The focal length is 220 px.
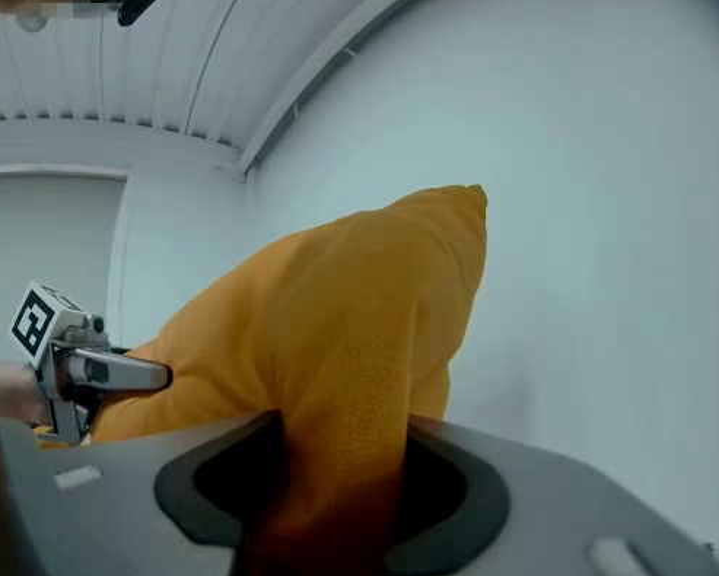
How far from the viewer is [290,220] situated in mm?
1200

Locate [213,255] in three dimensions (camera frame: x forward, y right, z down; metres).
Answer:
(1.447, -1.090, -0.261)

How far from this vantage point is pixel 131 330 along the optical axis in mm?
971

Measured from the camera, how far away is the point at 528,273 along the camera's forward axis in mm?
453

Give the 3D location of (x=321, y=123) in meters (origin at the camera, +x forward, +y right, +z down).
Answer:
(1.077, -0.190, -0.927)

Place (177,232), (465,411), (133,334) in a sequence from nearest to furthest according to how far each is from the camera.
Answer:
(465,411) → (133,334) → (177,232)

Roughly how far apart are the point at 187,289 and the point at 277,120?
1.334 meters

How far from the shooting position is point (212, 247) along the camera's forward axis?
1447 millimetres

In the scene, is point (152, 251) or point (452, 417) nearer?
point (452, 417)

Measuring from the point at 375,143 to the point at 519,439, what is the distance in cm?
105.7

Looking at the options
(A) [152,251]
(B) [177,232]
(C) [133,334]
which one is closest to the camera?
(C) [133,334]

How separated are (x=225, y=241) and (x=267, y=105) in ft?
3.510

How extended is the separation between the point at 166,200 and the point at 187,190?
18.3 cm

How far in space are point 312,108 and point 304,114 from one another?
100mm

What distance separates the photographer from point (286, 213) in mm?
1241

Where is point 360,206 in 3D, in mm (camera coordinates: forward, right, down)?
(835, 9, -317)

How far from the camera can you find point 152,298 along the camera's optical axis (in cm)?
109.8

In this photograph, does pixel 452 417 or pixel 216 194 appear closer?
pixel 452 417

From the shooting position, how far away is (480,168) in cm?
53.9

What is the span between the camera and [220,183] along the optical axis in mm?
1555

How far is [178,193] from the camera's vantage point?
51.25 inches

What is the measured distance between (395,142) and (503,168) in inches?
15.78

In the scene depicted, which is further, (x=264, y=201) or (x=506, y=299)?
(x=264, y=201)
